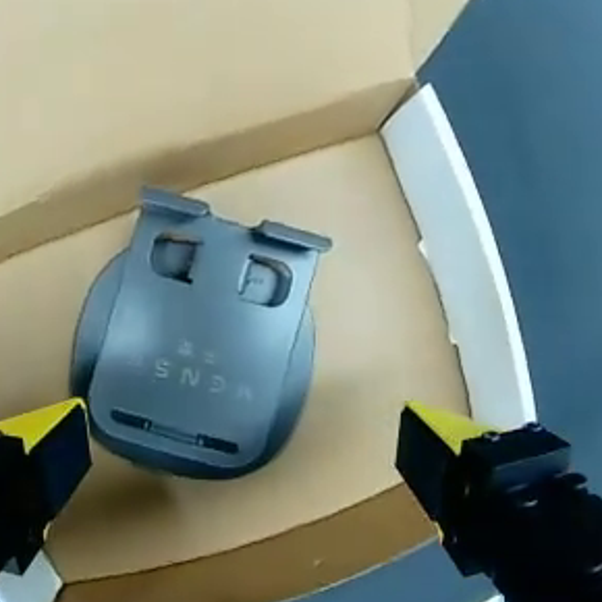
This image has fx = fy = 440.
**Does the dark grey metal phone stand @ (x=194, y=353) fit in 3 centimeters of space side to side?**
No

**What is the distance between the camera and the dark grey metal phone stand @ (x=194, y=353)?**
12.5 centimeters

